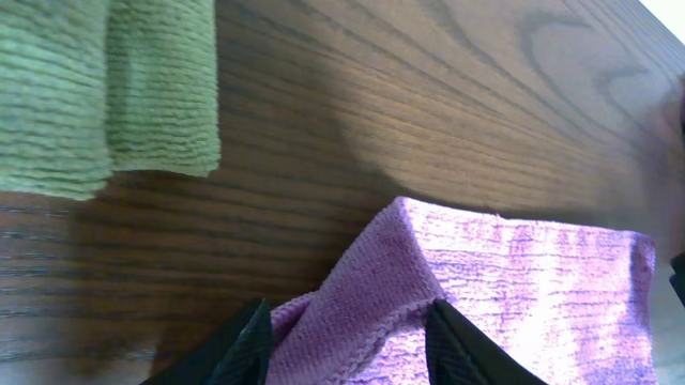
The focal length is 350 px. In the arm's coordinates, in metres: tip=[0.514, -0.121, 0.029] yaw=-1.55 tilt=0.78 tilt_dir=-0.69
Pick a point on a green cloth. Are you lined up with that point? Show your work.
Green cloth: pixel (132, 95)
Going straight down, the gripper lands at: (300, 300)
Gap right in the picture ~ -0.053 m
Gap up in the picture ~ 0.053 m
Picture right, in the arm's axes = (cos(yaw), sin(yaw)) = (cos(-1.55), sin(-1.55)) = (0.021, -1.000)
Picture up, in the arm's axes = (-sin(yaw), cos(yaw)) = (1.000, 0.021)
Move = gap right * picture right + gap up * picture up = -0.053 * (0.021, -1.000) + 0.053 * (1.000, 0.021) = (0.052, 0.054) m
Target = tip + move = (0.514, -0.121) + (0.052, 0.054) = (0.566, -0.067) m
Distance to move = sqrt(0.052**2 + 0.054**2) = 0.075 m
Lined up (within 0.02 m)? 0.075 >= 0.02, so no
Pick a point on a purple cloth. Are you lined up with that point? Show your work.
Purple cloth: pixel (546, 281)
Going straight down, the gripper lands at: (300, 300)
Gap right in the picture ~ 0.155 m
Gap up in the picture ~ -0.004 m
Picture right, in the arm's axes = (cos(yaw), sin(yaw)) = (cos(-1.55), sin(-1.55)) = (0.021, -1.000)
Picture up, in the arm's axes = (-sin(yaw), cos(yaw)) = (1.000, 0.021)
Move = gap right * picture right + gap up * picture up = 0.155 * (0.021, -1.000) + (-0.004) * (1.000, 0.021) = (-0.001, -0.155) m
Target = tip + move = (0.514, -0.121) + (-0.001, -0.155) = (0.513, -0.276) m
Distance to move = sqrt((-0.001)**2 + (-0.155)**2) = 0.155 m
Lined up (within 0.02 m)? 0.155 >= 0.02, so no
